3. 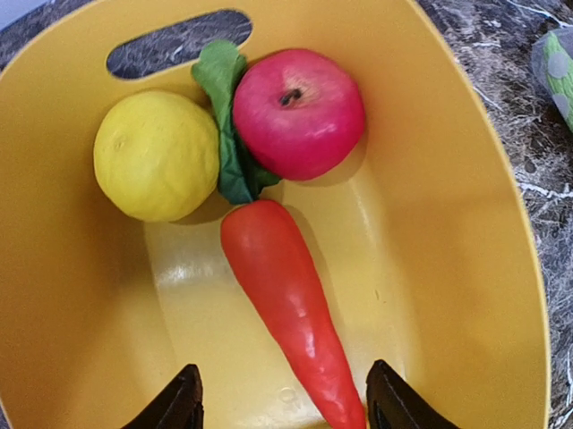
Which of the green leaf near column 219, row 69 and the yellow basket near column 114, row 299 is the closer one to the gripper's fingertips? the yellow basket
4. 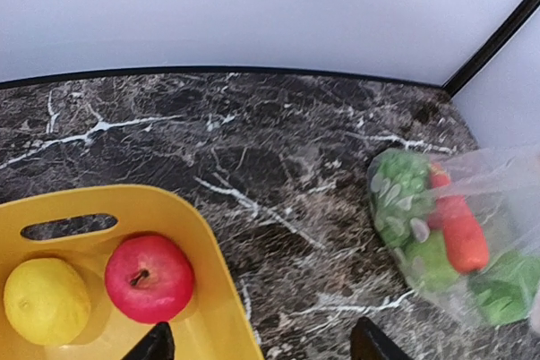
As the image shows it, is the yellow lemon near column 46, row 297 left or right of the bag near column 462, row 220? left
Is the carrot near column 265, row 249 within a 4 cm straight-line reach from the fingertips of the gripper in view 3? no
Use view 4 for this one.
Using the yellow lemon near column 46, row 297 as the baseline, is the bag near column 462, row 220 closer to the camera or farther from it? farther
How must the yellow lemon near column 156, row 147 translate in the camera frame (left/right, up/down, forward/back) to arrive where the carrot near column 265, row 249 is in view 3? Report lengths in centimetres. right 5.2 cm, down 5.0 cm, forward 1.9 cm
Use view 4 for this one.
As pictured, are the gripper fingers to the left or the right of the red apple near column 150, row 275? right
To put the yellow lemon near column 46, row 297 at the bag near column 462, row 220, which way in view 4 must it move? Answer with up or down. up
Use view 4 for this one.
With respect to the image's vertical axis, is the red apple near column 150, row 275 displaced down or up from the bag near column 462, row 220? down
